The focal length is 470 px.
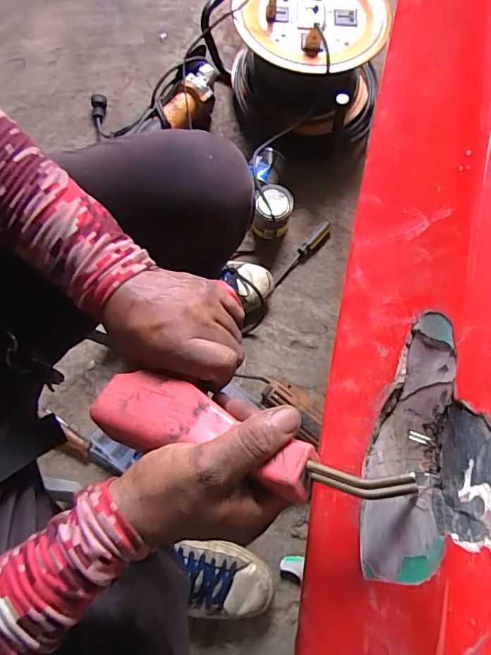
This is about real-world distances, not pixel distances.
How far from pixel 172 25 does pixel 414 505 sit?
3.929 ft

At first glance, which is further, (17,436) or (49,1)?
(49,1)

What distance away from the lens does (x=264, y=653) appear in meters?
0.703

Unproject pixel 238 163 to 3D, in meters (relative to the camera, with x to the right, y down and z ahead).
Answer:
(-0.006, -0.141, 0.407)

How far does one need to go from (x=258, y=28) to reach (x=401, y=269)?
743mm

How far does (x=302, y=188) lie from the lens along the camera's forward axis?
94.9 cm

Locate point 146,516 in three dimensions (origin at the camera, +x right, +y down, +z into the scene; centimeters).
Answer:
(-5.6, 10.7, 26.8)

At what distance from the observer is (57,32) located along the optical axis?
3.671 ft

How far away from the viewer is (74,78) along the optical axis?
104.0 cm

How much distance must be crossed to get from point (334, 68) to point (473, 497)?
79.6cm

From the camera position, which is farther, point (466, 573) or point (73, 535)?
point (73, 535)

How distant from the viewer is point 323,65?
2.703 feet

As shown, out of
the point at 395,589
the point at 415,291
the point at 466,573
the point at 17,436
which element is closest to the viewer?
the point at 466,573

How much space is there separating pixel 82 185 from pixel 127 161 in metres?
0.042

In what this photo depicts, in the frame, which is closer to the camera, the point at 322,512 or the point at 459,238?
the point at 459,238

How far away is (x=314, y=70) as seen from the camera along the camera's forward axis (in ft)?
2.717

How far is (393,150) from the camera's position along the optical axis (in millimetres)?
365

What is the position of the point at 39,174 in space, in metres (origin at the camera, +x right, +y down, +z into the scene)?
(-0.155, -0.115, 0.355)

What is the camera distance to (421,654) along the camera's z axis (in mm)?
237

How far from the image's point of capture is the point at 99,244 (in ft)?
1.189

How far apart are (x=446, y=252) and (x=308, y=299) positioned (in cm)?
60.5

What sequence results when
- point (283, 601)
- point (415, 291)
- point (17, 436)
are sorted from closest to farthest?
point (415, 291), point (17, 436), point (283, 601)

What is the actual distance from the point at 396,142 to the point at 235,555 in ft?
1.979
